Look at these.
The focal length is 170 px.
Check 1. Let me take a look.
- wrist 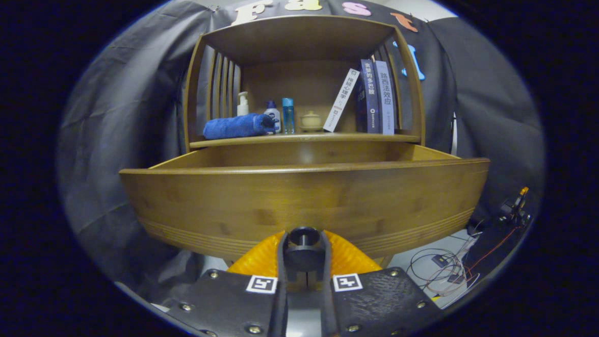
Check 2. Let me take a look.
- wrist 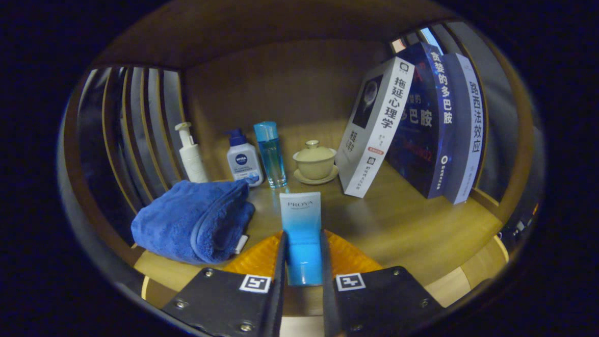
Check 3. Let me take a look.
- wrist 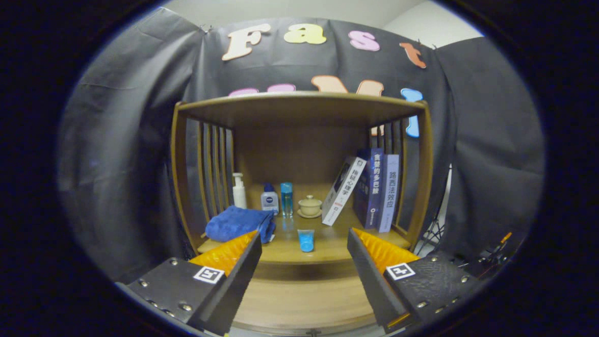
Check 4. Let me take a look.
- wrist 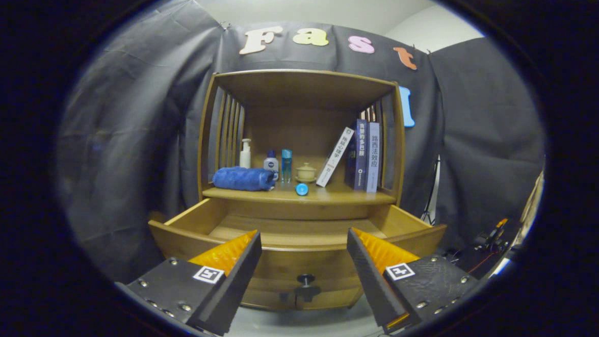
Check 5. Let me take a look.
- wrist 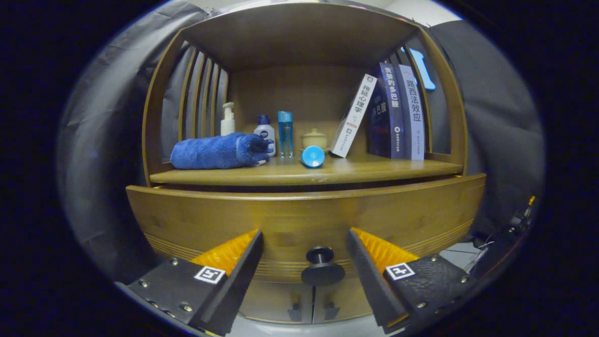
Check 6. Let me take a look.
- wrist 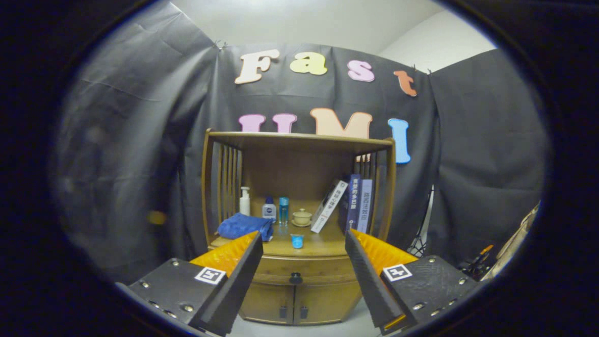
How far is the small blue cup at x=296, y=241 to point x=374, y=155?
~444 millimetres
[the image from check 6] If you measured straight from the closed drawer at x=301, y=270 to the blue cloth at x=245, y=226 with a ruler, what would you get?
~240 millimetres
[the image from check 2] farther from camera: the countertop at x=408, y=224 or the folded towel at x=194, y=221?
The countertop
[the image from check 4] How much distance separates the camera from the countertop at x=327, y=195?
~457 millimetres
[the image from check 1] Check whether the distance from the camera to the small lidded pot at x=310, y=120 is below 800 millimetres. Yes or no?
Yes
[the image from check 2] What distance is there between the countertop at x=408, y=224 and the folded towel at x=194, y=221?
~249 millimetres
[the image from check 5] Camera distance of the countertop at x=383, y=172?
~189 millimetres
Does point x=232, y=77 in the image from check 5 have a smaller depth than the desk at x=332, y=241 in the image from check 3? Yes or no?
No
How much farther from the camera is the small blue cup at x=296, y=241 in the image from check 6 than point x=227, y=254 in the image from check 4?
377 millimetres
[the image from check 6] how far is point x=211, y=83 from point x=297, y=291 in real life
~1288 millimetres
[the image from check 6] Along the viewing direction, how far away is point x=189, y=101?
~712 millimetres
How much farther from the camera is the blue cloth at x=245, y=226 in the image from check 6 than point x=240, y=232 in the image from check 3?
137 millimetres
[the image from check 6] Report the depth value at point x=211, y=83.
~825 millimetres
